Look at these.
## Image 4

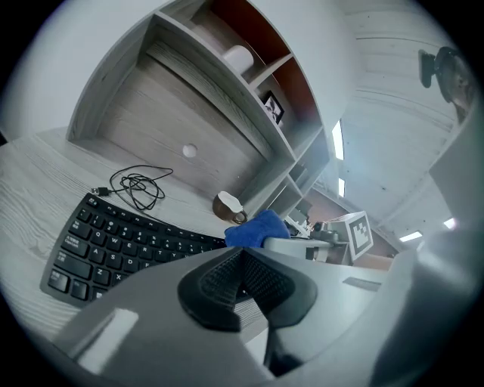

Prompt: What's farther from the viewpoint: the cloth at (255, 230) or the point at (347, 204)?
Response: the point at (347, 204)

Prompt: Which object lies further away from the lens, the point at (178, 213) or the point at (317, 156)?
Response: the point at (317, 156)

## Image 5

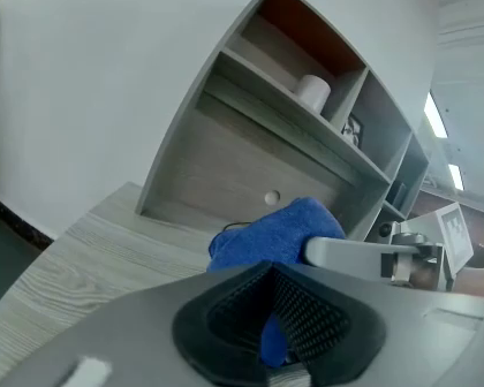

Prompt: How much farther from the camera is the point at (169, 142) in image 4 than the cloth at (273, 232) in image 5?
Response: 18 cm

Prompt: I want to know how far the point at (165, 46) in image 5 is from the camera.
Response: about 35 cm

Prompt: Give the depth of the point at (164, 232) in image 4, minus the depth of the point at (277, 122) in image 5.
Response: -29 cm

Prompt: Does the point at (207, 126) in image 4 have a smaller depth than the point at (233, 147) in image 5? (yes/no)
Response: yes

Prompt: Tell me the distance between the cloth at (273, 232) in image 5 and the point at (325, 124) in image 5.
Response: about 31 cm

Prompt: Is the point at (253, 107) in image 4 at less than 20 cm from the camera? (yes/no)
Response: no

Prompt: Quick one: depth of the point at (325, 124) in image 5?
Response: about 34 cm

